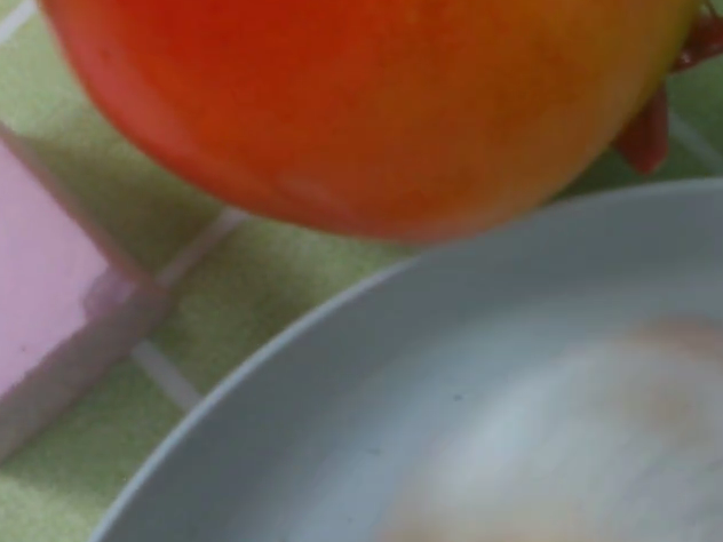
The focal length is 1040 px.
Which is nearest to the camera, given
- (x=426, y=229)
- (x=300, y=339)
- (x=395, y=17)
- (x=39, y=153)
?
(x=395, y=17)

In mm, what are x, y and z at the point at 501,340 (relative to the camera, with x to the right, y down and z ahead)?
(19, 9, 138)

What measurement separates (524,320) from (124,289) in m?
0.05

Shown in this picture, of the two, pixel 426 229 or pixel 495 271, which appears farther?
pixel 495 271

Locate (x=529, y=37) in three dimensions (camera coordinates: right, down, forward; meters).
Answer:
(0.015, -0.021, 0.092)

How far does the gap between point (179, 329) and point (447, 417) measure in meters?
0.04

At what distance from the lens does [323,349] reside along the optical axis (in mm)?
133

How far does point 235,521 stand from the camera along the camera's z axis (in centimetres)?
13.5

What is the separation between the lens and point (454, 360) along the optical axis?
0.14 meters

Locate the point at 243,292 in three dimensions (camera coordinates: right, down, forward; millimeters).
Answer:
(-17, 3, 153)

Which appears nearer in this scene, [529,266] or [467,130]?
[467,130]

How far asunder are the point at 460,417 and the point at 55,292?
0.05 metres

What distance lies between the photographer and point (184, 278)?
0.506 feet

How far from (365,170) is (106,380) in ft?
0.23

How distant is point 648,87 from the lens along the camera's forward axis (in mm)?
110

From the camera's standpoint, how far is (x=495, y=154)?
99 millimetres

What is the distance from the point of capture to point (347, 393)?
0.452 ft

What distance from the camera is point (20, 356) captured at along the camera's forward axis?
0.12 meters

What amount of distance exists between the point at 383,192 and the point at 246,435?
0.151 ft

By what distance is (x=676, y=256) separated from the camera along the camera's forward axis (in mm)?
135

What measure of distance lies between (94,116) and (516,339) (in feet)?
0.24

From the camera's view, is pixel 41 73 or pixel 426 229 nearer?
pixel 426 229

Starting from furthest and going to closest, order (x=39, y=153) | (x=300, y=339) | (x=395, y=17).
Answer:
(x=39, y=153) > (x=300, y=339) > (x=395, y=17)
